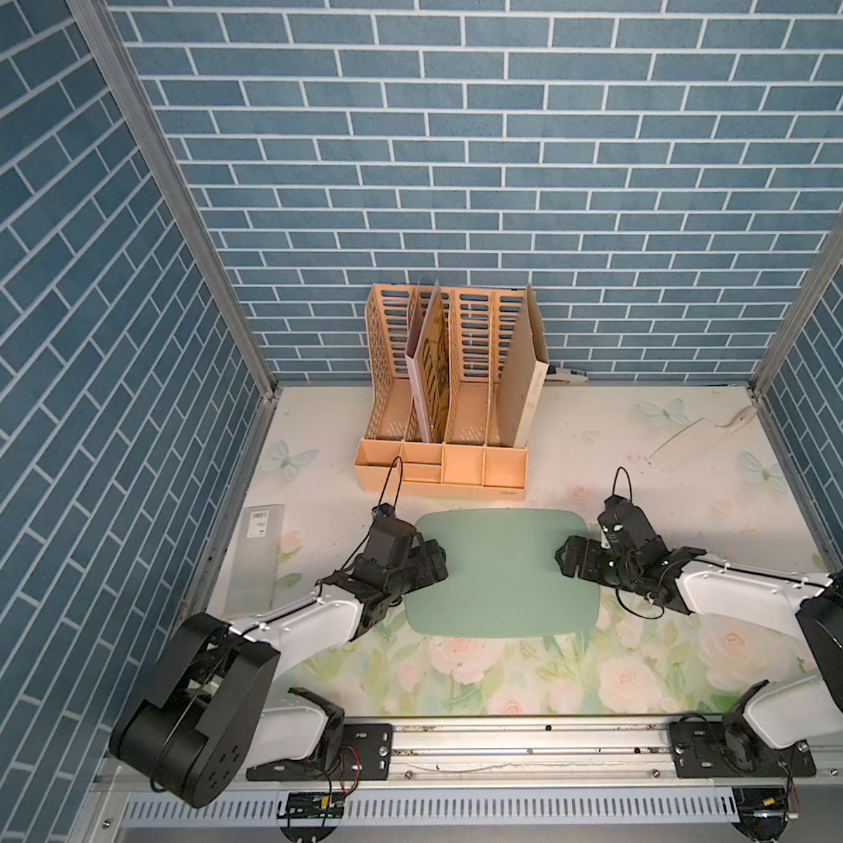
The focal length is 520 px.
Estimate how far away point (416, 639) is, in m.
0.86
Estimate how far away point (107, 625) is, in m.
0.75
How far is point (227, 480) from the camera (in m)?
1.11
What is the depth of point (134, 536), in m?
0.80
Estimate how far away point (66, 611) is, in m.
0.68
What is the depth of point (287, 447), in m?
1.12
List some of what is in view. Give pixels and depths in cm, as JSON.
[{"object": "peach desk file organizer", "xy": [449, 395], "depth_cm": 106.2}, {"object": "brown folder in organizer", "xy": [430, 391], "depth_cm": 95.9}]
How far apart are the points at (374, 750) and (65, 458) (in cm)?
57.9
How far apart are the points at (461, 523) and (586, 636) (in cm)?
30.8
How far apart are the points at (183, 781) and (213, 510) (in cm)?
73.2
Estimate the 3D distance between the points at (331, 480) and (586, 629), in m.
0.58
